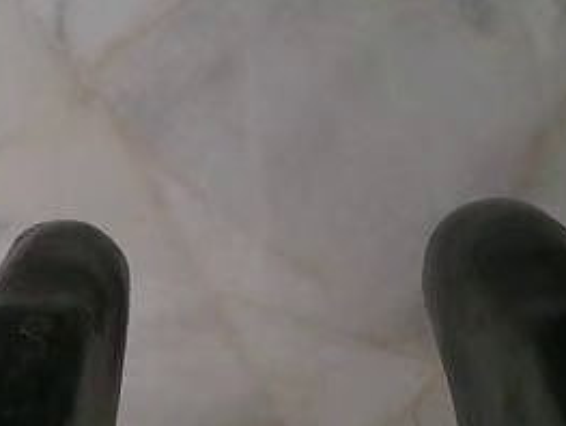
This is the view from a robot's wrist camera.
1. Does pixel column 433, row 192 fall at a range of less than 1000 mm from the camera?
yep
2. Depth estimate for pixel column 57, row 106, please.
approximately 68.0 cm
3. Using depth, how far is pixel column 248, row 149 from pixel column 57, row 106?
approximately 15.5 cm
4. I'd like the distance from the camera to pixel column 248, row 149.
approximately 70.4 cm
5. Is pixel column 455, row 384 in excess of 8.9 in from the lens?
nope
